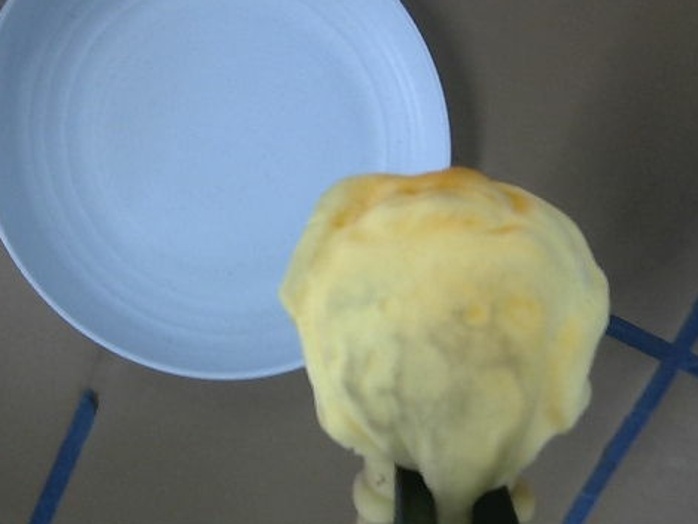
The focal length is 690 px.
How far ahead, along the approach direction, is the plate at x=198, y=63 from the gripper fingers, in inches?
6.2 in
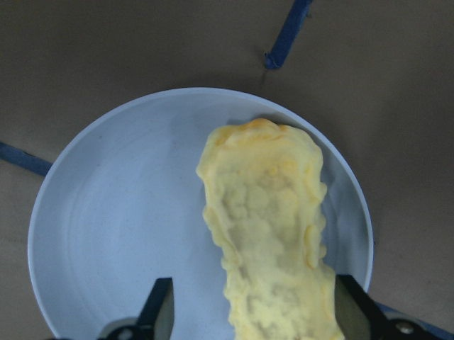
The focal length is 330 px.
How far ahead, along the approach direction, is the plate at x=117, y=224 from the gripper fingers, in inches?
2.0 in
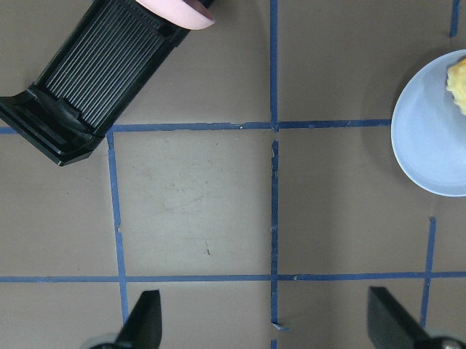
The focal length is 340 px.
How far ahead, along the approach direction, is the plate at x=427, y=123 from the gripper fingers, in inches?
13.2 in
